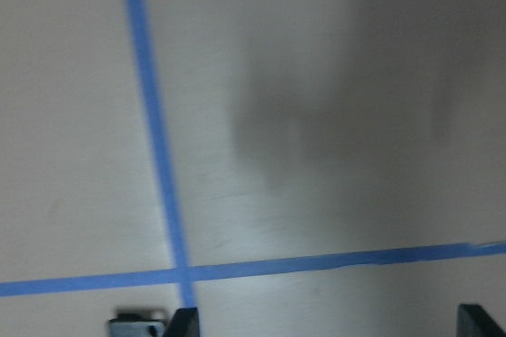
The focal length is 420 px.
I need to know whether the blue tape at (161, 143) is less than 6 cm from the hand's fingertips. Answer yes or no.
no

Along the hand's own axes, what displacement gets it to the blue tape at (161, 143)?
left: 8.7 cm / up: 6.0 cm / forward: 8.5 cm

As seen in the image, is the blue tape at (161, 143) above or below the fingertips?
above

